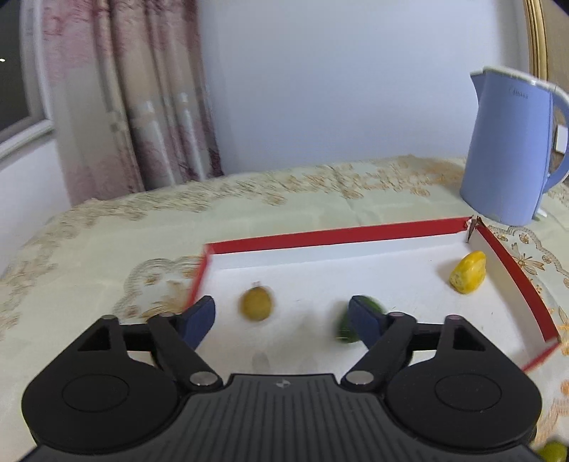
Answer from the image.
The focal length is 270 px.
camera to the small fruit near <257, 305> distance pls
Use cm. I'd estimate 21.9 centimetres.
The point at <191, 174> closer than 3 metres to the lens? Yep
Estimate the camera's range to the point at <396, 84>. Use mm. I'd estimate 820 millimetres.
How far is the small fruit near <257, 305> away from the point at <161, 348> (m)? Roughly 0.150 metres.
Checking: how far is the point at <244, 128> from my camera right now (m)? 1.118 metres.
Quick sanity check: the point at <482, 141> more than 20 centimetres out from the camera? Yep
